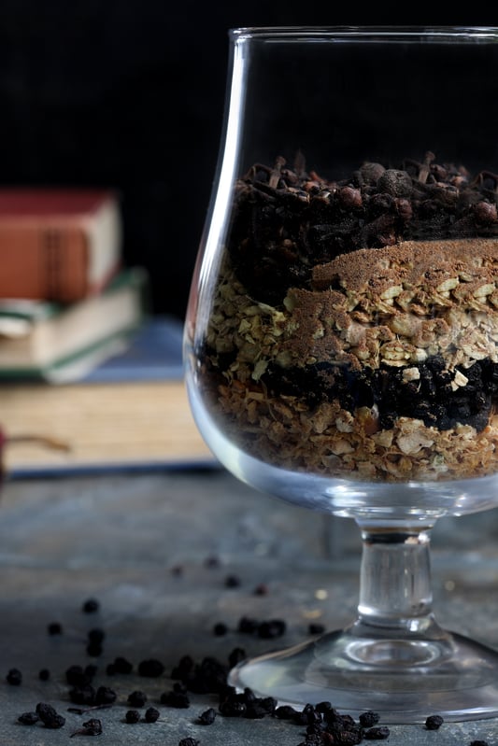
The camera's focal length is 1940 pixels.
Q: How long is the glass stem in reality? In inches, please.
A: 0.9 inches
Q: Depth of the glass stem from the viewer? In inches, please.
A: 16.6 inches
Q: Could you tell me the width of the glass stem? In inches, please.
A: 0.6 inches
